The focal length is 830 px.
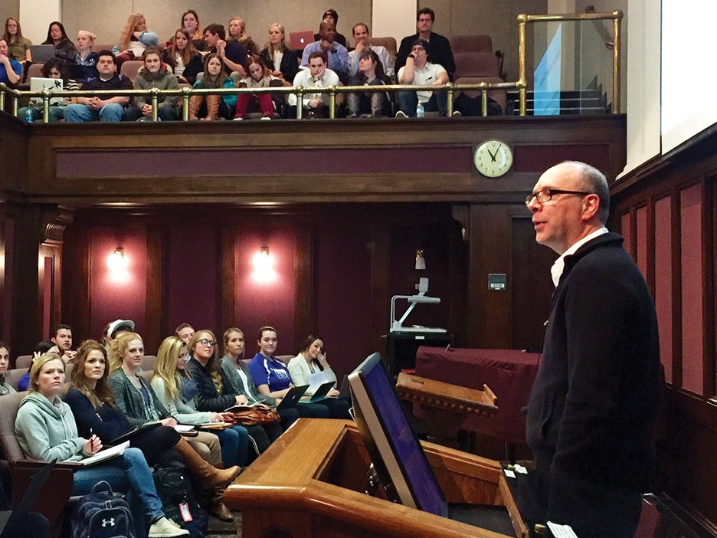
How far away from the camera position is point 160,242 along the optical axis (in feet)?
30.5

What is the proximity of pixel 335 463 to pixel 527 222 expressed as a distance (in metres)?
5.79

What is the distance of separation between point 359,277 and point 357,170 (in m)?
2.34

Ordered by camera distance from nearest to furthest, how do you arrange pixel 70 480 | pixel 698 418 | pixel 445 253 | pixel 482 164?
1. pixel 70 480
2. pixel 698 418
3. pixel 482 164
4. pixel 445 253

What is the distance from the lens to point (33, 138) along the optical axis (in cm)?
717

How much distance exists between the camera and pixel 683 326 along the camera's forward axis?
4633 millimetres

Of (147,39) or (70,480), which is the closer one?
(70,480)

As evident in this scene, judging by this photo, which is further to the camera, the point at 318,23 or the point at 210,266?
the point at 318,23

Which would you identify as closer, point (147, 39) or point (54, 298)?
point (54, 298)

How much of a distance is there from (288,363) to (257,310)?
2174 millimetres

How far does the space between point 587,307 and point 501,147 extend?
18.0 feet

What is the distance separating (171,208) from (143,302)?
1.12m

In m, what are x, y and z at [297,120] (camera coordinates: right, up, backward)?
(-0.52, 1.26, -7.08)

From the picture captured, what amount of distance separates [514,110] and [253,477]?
6547 mm

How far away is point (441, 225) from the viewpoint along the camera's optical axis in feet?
29.7

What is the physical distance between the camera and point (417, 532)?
972mm

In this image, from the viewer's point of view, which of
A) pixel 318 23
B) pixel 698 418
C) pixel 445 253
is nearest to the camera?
pixel 698 418

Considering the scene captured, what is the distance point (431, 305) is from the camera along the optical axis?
908 cm

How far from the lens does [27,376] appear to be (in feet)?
17.7

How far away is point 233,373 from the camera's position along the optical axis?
239 inches

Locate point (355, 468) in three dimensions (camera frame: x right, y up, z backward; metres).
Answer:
(-0.01, -0.36, -1.52)

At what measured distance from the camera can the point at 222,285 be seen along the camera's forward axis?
929 centimetres

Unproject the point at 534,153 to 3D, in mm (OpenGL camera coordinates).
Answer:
(1449, 955, -7032)
